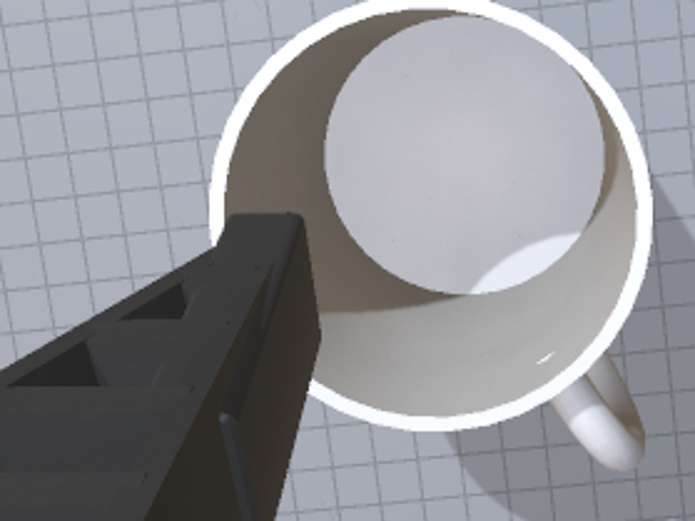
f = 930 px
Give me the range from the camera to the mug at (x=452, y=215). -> The depth is 27.4 centimeters.
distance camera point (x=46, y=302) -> It's 31.0 centimeters away.
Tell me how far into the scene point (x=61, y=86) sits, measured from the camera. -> It's about 29.3 centimeters away.
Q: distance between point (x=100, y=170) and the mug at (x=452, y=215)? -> Around 10.7 centimeters.
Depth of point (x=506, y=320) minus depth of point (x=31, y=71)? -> Around -4.8 centimeters, I think.
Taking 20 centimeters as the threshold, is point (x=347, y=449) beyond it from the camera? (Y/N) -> Y
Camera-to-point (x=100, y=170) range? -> 29.7 centimeters from the camera.
